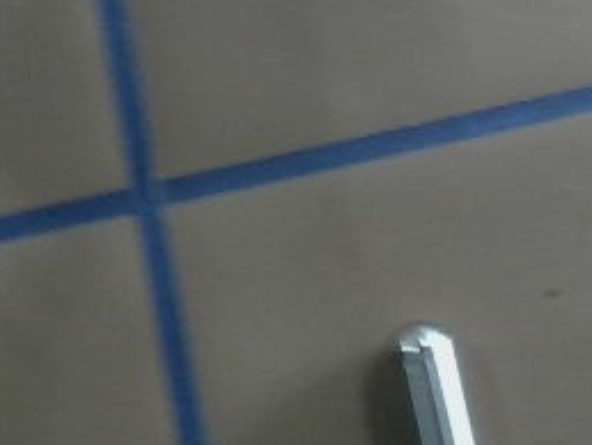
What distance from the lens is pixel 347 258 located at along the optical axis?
386 millimetres

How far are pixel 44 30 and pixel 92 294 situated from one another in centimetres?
9.6

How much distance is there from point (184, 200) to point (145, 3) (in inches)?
2.87

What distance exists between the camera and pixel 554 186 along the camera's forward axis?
1.246ft

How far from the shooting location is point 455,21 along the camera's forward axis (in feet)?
1.26

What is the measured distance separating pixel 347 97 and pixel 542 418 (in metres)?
0.14

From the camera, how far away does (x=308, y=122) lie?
0.39 m

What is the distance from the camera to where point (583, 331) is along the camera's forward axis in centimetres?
37.8

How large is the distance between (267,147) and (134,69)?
55 millimetres

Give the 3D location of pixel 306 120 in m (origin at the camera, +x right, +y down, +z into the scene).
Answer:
(0.004, -0.037, 0.389)

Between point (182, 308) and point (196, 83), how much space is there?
81 millimetres

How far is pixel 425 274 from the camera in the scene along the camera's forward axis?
384 mm

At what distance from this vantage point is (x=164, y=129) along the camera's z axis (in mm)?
393

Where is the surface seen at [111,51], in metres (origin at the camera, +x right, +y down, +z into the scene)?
(-0.065, -0.062, 0.395)

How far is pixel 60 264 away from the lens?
39.6 centimetres

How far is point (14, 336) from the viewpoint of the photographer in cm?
39.7

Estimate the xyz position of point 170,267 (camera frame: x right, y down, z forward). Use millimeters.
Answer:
(-44, 16, 393)

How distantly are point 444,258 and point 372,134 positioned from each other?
0.05 m
